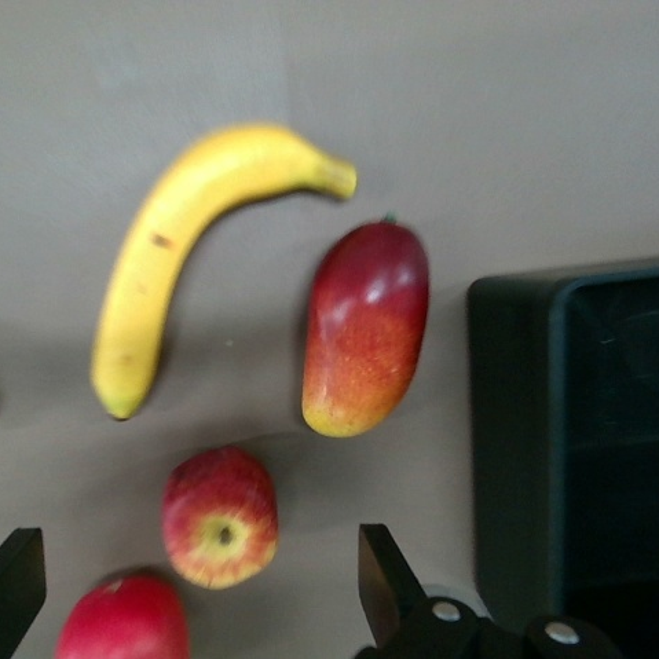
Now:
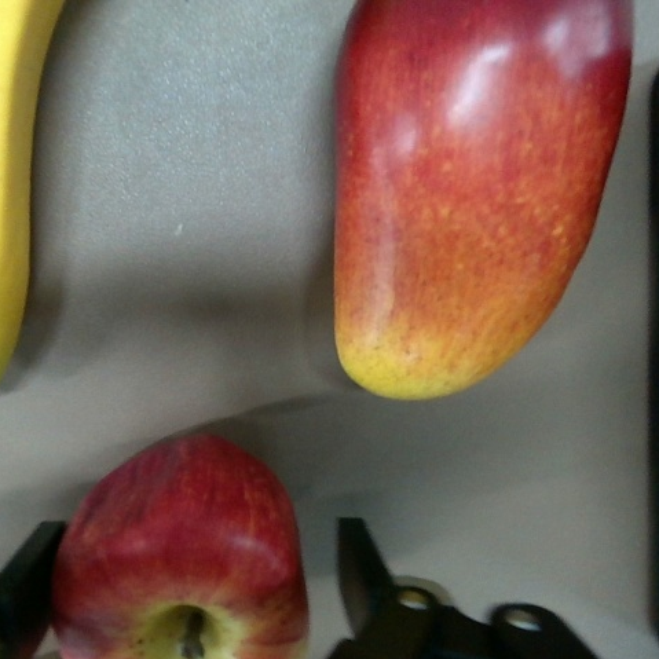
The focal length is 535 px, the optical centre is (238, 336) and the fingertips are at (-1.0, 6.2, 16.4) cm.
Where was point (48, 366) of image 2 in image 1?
[156, 405]
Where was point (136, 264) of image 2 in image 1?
[207, 359]
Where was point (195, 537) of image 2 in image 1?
[231, 488]
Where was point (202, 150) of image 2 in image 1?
[246, 306]
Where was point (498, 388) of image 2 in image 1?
[376, 435]
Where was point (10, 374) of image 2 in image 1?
[139, 407]
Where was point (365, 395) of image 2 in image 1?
[314, 433]
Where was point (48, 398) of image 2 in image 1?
[153, 421]
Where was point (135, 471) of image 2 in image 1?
[200, 461]
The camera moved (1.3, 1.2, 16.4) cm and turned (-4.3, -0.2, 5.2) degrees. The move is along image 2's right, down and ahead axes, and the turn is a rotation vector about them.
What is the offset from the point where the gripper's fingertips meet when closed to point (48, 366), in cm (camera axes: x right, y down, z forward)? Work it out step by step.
Same point in image 1: (156, 405)
Lens distortion: small
Without the rotation = (156, 405) rotated by (4.3, 0.2, -5.2) degrees = (163, 372)
Disparity in x = 163 - 48 = 115 px
Pixels from centre = 163 - 238 = -75 px
Depth = (focal length * move right - pixels from centre * move ahead) / disparity = (535 * 1.3 - (-75) * 16.4) / 115 = (695.5 - (-1230)) / 115 = 1925.5 / 115 = 16.7 cm
Right of the camera = (x - centre x) * depth / focal length = (48 - 238) * 16.7 / 535 = -5.9 cm
Down from the camera = (y - centre y) * depth / focal length = (366 - 336) * 16.7 / 535 = 0.9 cm
From the fingertips = (right, down, depth) - fingertips = (-5.9, 0.9, 16.7) - (-1.0, 6.2, 16.4) = (-4.9, -5.3, 0.3) cm
Between the fingers? no
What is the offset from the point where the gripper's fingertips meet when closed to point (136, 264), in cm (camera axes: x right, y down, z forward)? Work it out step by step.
Same point in image 1: (207, 359)
Lens distortion: small
Without the rotation = (207, 359) rotated by (4.3, 0.2, -5.2) degrees = (209, 322)
Disparity in x = 209 - 136 = 73 px
Pixels from centre = 209 - 238 = -29 px
Depth = (focal length * move right - pixels from centre * move ahead) / disparity = (535 * 1.3 - (-29) * 16.4) / 73 = (695.5 - (-475.6)) / 73 = 1171.1 / 73 = 16.0 cm
Right of the camera = (x - centre x) * depth / focal length = (136 - 238) * 16.0 / 535 = -3.1 cm
Down from the camera = (y - centre y) * depth / focal length = (264 - 336) * 16.0 / 535 = -2.2 cm
From the fingertips = (right, down, depth) - fingertips = (-3.1, -2.2, 16.0) - (-1.0, 6.2, 16.4) = (-2.1, -8.4, -0.4) cm
Between the fingers? no
